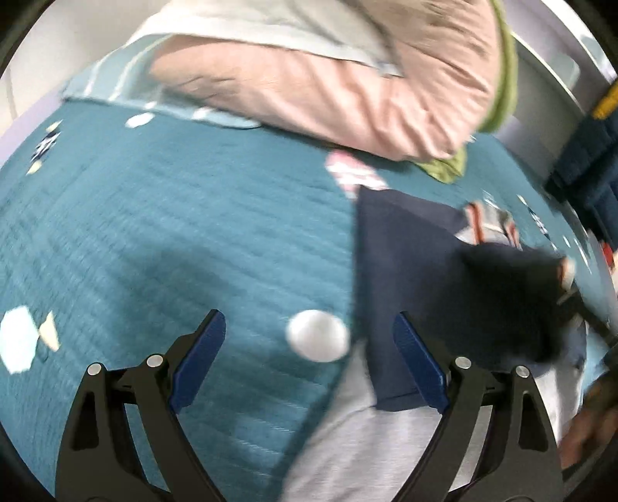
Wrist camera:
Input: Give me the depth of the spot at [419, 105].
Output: around 185 millimeters
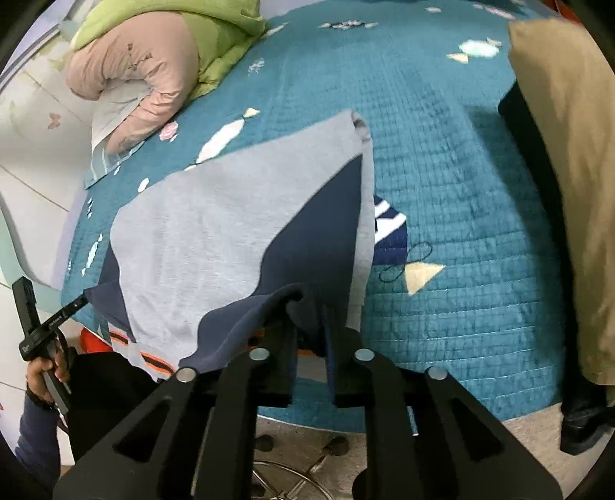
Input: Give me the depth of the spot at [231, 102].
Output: around 397 millimeters
